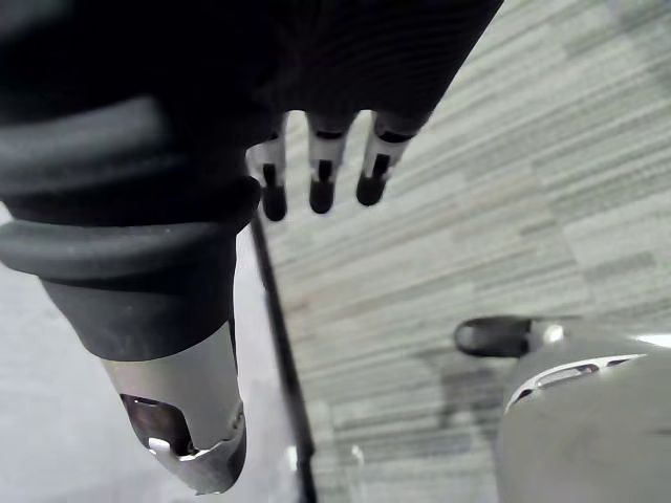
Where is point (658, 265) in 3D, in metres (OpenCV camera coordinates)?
(0.456, 0.005, 0.427)

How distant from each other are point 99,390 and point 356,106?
43.6 cm

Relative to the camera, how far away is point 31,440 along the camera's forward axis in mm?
295

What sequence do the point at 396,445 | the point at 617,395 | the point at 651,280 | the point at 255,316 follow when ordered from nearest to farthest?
the point at 617,395, the point at 651,280, the point at 396,445, the point at 255,316

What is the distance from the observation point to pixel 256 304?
0.662 meters

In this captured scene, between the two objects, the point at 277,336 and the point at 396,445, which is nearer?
the point at 396,445

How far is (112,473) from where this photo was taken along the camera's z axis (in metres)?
0.344

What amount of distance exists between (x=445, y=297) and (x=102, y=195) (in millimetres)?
564

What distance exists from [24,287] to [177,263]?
16.05 inches

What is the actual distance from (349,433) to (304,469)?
12.0 cm

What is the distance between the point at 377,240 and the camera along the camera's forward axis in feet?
2.077

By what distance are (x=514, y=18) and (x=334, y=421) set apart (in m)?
0.843

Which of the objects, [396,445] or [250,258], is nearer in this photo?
[396,445]

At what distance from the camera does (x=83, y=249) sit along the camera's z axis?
49 mm

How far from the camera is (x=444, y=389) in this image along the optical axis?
20.79 inches

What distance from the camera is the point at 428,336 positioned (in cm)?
55.4

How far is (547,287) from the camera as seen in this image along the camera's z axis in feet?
1.586

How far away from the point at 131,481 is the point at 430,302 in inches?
19.40

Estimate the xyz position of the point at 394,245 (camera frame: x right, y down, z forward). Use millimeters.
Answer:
(130, -33, 614)

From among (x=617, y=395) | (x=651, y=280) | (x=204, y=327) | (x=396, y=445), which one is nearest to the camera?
(x=204, y=327)

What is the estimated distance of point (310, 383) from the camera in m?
0.652

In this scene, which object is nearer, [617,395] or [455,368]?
[617,395]

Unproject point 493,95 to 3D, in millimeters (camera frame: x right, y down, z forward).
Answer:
(303, -307, 579)
